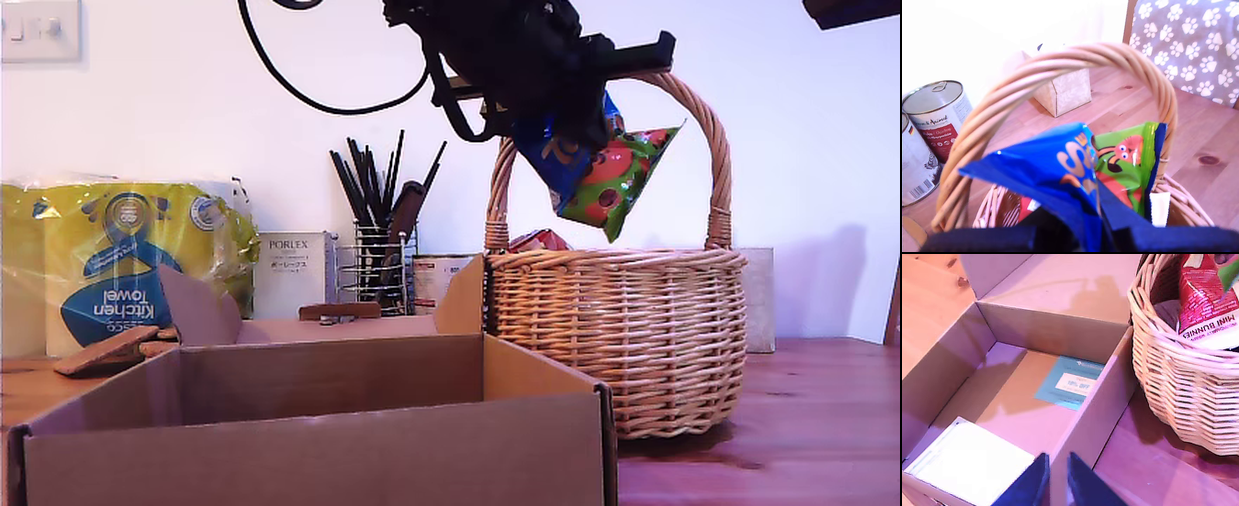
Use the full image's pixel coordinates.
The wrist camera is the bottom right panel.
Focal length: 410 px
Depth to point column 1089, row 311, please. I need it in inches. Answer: Around 16.2 in.
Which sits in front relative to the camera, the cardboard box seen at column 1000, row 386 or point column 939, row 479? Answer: Point column 939, row 479 is the nearer one.
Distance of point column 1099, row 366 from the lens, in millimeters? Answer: Depth: 441 mm.
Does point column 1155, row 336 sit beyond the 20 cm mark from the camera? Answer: yes
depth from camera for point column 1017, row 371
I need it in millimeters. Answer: Looks like 466 mm.
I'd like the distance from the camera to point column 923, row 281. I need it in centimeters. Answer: That's 66.0 cm.
